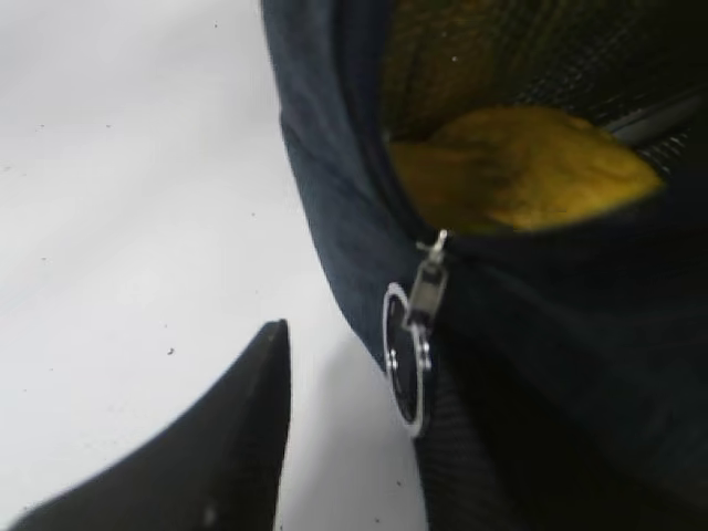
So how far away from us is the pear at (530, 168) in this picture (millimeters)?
Looks like 136 mm.
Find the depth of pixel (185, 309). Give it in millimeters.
Roughly 190 mm from the viewpoint.
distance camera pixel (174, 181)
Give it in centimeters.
About 22.4 cm from the camera.
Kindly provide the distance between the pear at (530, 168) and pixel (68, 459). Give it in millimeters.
My estimate is 156 mm.
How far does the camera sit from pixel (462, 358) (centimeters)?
Somewhere near 9.7 cm.
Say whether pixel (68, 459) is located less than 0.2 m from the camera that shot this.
yes
